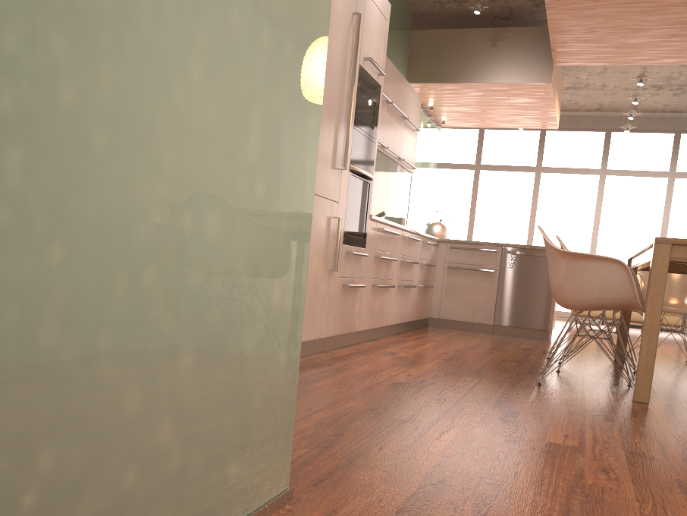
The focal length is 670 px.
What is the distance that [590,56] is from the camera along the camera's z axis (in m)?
6.85

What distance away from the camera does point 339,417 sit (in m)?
2.31

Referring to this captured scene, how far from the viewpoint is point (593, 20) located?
19.6 feet

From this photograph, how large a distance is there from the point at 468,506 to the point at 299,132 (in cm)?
92

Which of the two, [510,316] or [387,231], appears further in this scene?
[510,316]

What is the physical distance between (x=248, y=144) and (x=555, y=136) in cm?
1106

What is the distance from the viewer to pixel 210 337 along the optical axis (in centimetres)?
109

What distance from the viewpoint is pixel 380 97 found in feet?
15.2

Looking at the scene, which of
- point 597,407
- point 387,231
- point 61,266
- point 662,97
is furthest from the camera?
point 662,97

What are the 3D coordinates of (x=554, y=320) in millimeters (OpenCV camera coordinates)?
(2167, 643, 6852)

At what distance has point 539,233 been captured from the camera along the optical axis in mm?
11446

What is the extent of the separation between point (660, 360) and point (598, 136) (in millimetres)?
6549

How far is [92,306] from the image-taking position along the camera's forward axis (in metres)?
0.82

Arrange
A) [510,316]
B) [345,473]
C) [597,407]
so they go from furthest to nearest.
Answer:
[510,316] > [597,407] > [345,473]

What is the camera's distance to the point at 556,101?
27.1ft

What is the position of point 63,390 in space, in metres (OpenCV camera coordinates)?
(-0.33, 0.16, 0.78)

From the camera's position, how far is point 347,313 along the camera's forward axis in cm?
437

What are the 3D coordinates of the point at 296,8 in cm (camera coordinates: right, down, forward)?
(-9, -46, 131)

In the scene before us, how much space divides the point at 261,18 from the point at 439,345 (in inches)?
162

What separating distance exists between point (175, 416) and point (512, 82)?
6999 millimetres

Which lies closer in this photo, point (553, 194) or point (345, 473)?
point (345, 473)

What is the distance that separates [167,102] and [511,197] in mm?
11160

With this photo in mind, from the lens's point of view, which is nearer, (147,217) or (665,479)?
(147,217)
